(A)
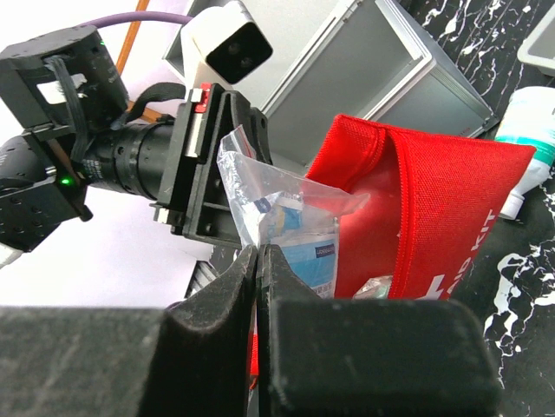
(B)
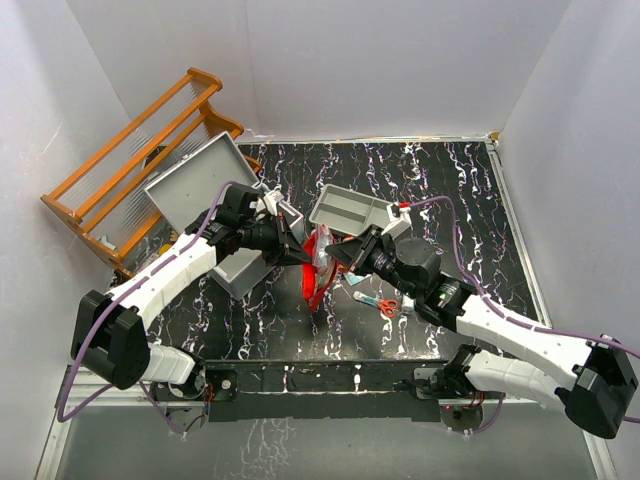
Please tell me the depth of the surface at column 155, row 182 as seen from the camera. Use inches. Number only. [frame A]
9.4
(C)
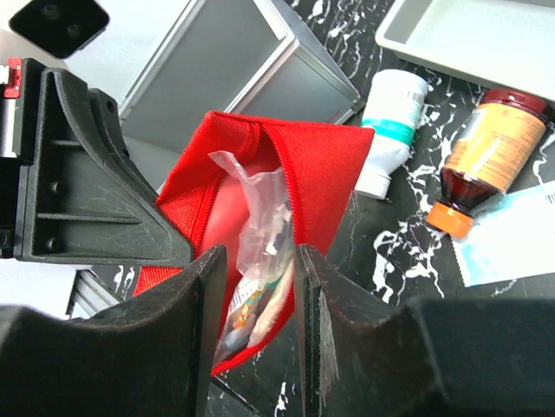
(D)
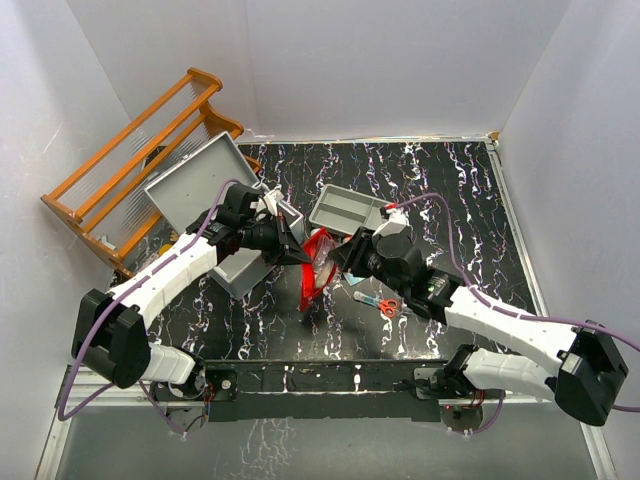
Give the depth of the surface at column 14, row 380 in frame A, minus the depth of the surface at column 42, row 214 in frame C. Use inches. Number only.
-5.5
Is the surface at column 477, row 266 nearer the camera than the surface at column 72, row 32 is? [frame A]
No
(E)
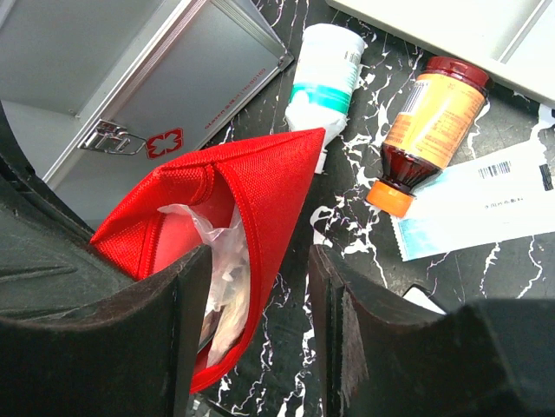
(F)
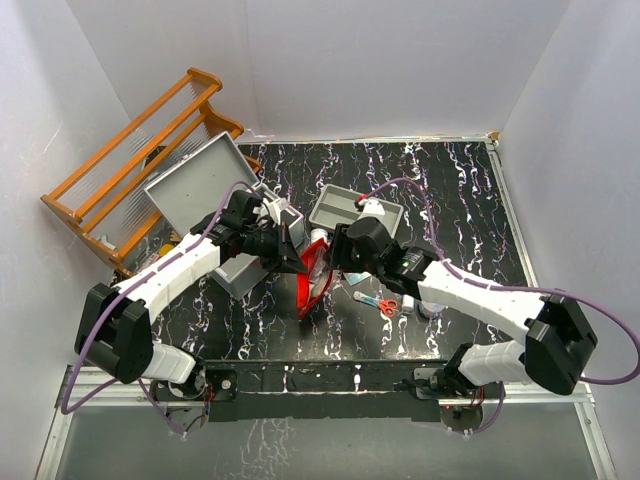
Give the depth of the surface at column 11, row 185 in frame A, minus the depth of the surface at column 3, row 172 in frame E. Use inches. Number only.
3.3
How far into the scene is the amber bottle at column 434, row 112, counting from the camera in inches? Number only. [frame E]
8.0
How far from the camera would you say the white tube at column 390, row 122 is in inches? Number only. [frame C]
10.5
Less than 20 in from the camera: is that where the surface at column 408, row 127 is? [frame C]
Yes
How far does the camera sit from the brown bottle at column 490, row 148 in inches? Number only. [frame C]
8.5
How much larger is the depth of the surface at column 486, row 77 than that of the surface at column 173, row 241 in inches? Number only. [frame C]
2.0
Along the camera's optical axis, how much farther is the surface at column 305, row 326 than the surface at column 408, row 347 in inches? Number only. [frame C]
2.8
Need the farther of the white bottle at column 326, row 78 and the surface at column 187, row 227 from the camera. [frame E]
white bottle at column 326, row 78
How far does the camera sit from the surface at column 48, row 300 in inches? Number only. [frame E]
6.2
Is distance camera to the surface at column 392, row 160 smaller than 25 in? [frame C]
Yes
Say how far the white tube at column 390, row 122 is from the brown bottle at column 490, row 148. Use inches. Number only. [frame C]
2.9
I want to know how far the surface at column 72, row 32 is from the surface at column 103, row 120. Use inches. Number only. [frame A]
2.2
